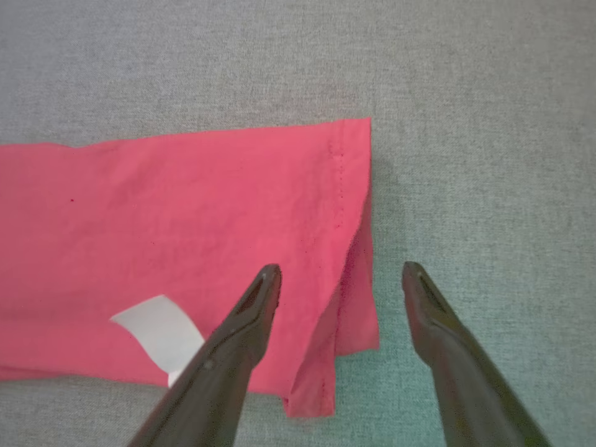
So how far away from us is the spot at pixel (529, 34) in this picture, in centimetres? 16.4 centimetres
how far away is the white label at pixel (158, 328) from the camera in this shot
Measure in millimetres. 127 millimetres
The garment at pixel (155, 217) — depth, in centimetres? 15.2 centimetres
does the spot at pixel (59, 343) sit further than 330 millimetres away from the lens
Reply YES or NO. NO
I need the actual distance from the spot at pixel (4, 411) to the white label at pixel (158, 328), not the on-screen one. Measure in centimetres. 10.8 centimetres
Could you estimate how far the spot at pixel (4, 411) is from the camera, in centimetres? 15.5 centimetres
